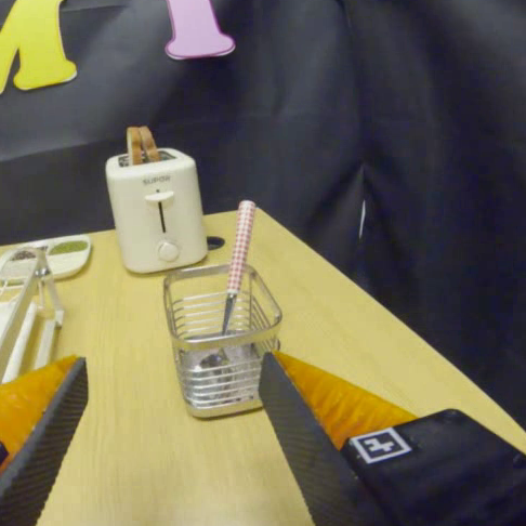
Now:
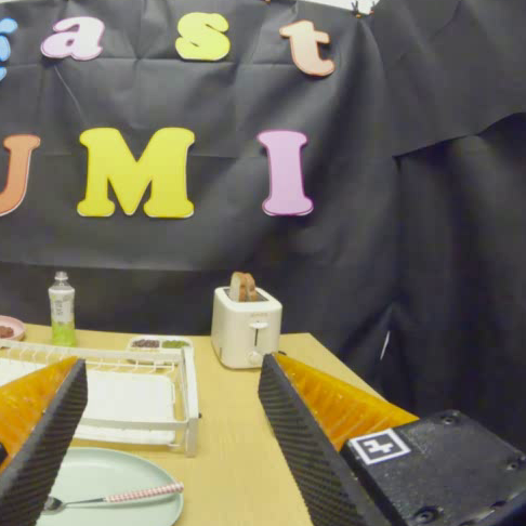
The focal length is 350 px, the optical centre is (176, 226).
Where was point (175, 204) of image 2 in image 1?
[52, 67]
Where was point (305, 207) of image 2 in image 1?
[224, 46]
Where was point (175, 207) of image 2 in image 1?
[52, 71]
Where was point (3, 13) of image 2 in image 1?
out of view
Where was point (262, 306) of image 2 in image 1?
[162, 167]
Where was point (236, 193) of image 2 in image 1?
[128, 40]
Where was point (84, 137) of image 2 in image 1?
out of view
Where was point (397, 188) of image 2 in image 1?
[343, 28]
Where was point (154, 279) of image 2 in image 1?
[40, 169]
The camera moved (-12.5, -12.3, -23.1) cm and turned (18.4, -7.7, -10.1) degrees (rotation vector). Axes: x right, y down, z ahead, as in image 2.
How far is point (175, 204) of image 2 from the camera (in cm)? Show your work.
Match in image 1: (52, 67)
Lens distortion: too large to triangulate
Depth by eye ≈ 101.8 cm
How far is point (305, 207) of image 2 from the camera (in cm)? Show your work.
Match in image 1: (224, 46)
Lens distortion: too large to triangulate
Depth by eye ≈ 101.5 cm
